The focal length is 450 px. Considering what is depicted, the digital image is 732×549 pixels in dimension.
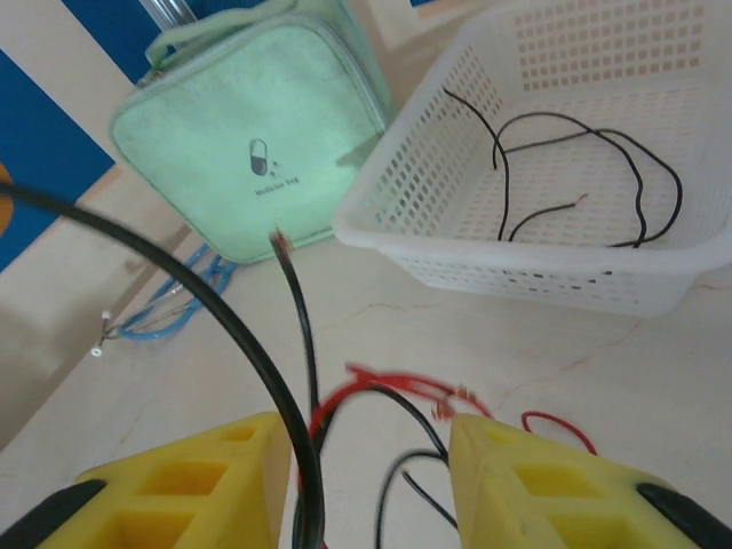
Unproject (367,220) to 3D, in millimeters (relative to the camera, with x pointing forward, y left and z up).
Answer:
(367, -3, 44)

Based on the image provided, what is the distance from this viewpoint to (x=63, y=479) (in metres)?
0.463

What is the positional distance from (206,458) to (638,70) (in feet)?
1.721

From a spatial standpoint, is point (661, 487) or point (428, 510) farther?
point (428, 510)

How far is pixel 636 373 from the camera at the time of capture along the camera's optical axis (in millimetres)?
282

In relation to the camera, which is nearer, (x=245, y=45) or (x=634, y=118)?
(x=245, y=45)

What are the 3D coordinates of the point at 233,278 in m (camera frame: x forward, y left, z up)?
(0.563, 0.163, -0.005)

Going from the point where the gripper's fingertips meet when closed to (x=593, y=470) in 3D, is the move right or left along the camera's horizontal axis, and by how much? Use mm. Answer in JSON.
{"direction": "right", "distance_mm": 34}

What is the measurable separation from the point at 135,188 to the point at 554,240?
62.5 centimetres

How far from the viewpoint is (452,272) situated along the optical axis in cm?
33.9

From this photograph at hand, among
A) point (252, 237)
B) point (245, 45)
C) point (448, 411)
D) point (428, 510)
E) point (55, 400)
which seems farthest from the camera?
point (55, 400)

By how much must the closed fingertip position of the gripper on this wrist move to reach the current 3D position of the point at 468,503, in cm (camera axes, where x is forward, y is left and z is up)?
(-1.4, -1.7, -0.8)

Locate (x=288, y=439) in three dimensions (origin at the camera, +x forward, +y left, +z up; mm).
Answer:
(93, 16, -34)

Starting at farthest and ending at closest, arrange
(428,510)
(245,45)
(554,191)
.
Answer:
(554,191) → (245,45) → (428,510)

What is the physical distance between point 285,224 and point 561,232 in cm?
28.5

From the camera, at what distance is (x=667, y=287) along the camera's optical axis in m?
0.247

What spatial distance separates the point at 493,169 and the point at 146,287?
504mm

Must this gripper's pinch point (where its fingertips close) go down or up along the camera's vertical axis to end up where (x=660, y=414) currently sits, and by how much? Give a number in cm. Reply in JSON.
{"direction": "down", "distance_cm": 4.9}

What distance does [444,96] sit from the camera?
0.442m

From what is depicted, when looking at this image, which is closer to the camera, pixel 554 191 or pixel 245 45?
pixel 245 45

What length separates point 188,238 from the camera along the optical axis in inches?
27.33

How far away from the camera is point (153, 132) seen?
16.54 inches

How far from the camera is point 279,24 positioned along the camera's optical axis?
1.155 feet

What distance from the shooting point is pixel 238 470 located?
0.068 meters

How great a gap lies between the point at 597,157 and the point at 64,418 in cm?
64.8

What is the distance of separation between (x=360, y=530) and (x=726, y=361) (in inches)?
9.80

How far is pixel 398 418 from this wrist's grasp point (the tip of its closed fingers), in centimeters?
25.5
